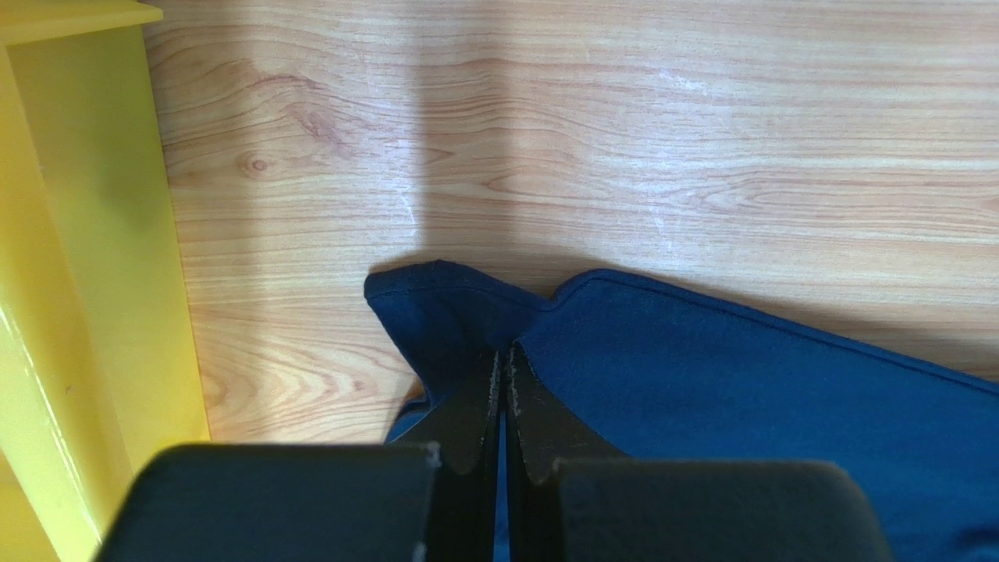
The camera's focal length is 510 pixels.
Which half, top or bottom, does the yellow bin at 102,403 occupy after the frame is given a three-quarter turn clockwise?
Bottom
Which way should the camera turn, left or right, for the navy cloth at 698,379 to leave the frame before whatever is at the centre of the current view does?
Left
